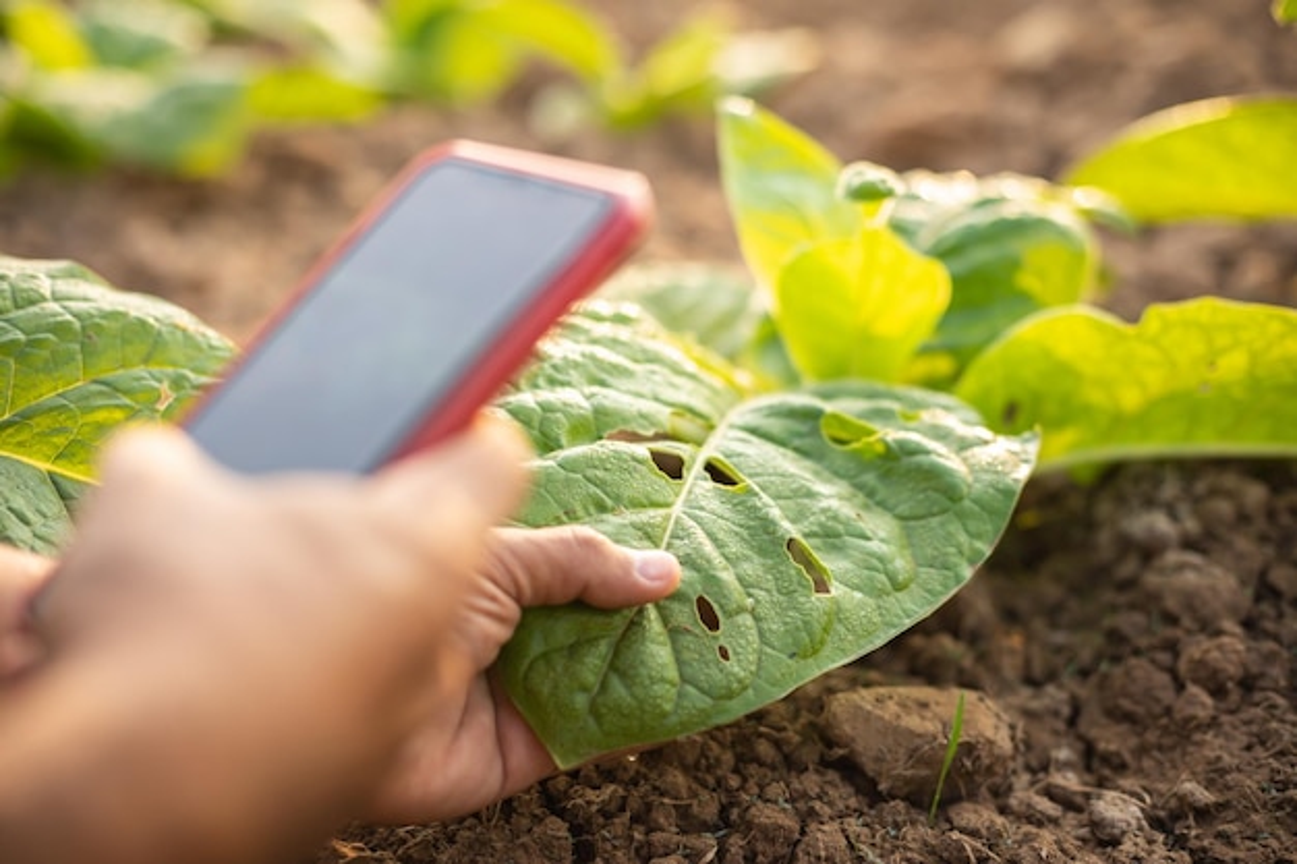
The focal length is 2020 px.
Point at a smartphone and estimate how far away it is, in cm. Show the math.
Position in the image: (421, 311)
Edge pixels: (218, 461), (624, 170)
Size in the image = sqrt((624 - 218)^2 + (461 - 170)^2) = 500 px
Real size: about 12.3 cm
Depth = focal length * real size / size in the image = 2020 * 12.3 / 500 = 49.7 cm
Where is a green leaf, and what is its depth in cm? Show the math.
Position in the image: (736, 527)
Edge pixels: (504, 651), (1030, 452)
Size in the image = sqrt((1030 - 504)^2 + (651 - 452)^2) = 562 px
Real size: about 17.6 cm
Depth = focal length * real size / size in the image = 2020 * 17.6 / 562 = 63.3 cm
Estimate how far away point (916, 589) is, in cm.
62.3
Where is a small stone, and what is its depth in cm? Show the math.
Position in the image: (920, 740)
Edge pixels: (825, 722), (1012, 757)
Size in the image = sqrt((1012 - 825)^2 + (757 - 722)^2) = 190 px
Real size: about 6.0 cm
Depth = focal length * real size / size in the image = 2020 * 6.0 / 190 = 63.8 cm
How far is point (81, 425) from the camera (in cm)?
64.0
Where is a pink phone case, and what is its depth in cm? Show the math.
Position in the image: (533, 311)
Edge pixels: (189, 415), (645, 183)
Size in the image = sqrt((645 - 189)^2 + (415 - 183)^2) = 512 px
Real size: about 12.6 cm
Depth = focal length * real size / size in the image = 2020 * 12.6 / 512 = 49.7 cm
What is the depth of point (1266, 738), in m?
0.651
